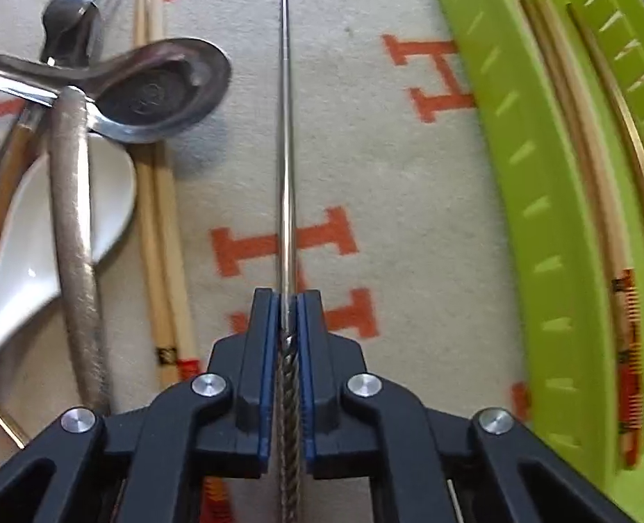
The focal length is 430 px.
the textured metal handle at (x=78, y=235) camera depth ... 11.8cm.
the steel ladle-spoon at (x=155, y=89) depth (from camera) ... 12.6cm.
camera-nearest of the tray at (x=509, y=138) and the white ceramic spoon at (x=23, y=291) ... The white ceramic spoon.
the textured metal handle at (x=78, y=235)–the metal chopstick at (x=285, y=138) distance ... 7.8cm.
